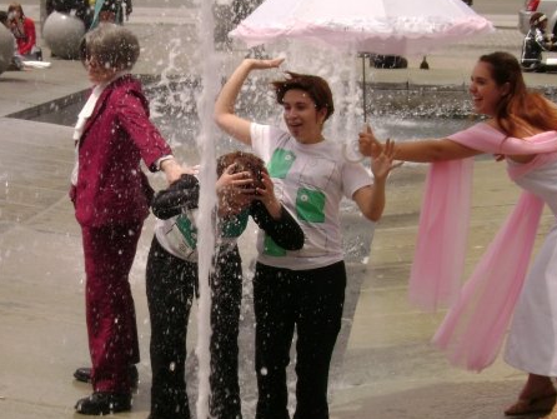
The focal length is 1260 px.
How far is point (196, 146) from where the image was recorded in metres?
12.3

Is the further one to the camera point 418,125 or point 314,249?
point 418,125

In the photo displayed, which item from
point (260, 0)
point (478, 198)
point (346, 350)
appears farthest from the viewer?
point (260, 0)

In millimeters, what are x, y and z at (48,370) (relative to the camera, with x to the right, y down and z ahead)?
(-1099, 769, 6027)

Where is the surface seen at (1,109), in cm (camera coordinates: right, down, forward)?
(-280, -101, 1282)

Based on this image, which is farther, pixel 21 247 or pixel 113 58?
pixel 21 247

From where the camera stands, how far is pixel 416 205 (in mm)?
9936

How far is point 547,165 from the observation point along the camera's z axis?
5.21 m

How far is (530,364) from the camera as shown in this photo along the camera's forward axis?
205 inches

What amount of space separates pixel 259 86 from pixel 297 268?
1232 cm

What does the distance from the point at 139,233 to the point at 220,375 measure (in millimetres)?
768

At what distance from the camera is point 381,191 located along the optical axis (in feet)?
16.2

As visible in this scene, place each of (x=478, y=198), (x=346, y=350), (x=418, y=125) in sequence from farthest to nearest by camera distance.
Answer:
(x=418, y=125)
(x=478, y=198)
(x=346, y=350)

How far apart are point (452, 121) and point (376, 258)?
22.7 feet

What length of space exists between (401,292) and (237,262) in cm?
253

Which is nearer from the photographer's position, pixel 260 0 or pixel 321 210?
pixel 321 210

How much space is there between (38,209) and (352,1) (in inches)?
159

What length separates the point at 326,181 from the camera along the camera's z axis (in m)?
5.11

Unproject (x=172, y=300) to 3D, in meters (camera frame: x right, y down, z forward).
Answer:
(-0.43, 0.37, 5.11)

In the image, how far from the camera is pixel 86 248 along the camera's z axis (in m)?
5.55

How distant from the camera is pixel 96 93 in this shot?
5566 millimetres

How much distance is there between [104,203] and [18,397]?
0.99 m

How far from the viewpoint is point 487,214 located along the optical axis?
9165 millimetres
